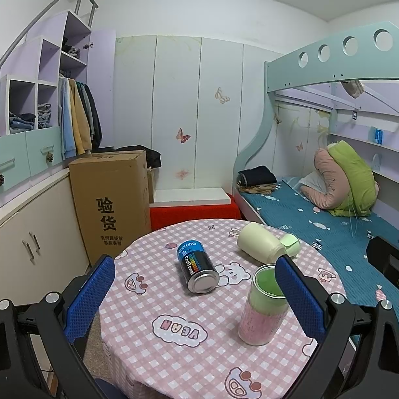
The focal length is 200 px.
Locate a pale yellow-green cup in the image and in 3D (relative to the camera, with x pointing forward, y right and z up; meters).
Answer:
(260,248), at (0.444, 0.142, -0.113)

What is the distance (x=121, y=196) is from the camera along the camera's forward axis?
1.103 metres

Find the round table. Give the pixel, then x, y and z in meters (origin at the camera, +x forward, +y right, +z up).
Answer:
[160, 346], at (0.258, -0.061, -0.239)

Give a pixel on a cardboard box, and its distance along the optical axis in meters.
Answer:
(110, 200), 1.103 meters

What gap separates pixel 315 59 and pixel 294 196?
116.0 centimetres

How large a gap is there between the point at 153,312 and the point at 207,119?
166.4cm

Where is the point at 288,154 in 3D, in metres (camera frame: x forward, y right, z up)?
(1.918, 0.931, 0.467)

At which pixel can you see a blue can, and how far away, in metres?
(196, 266), 0.367 metres

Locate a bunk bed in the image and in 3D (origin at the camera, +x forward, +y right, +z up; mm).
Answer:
(323, 216), at (1312, 942, -128)

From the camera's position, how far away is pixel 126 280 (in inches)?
15.66

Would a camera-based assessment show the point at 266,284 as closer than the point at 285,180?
Yes

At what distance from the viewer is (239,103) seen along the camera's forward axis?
5.489 feet

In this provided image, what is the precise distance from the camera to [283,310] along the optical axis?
22.3 centimetres

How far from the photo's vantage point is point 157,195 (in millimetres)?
1731

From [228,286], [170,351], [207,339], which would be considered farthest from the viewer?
[228,286]

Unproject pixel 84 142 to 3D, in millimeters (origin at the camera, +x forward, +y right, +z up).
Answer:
(1169, -784, 395)

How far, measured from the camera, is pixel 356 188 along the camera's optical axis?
1.214 meters

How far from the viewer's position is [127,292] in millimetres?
365

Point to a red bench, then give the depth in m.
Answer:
(193, 213), 1.575 m

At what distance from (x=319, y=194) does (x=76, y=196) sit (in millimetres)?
1807

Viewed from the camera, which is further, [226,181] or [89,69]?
[226,181]

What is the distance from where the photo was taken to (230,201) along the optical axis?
1666 mm

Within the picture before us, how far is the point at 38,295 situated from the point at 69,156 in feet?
2.836
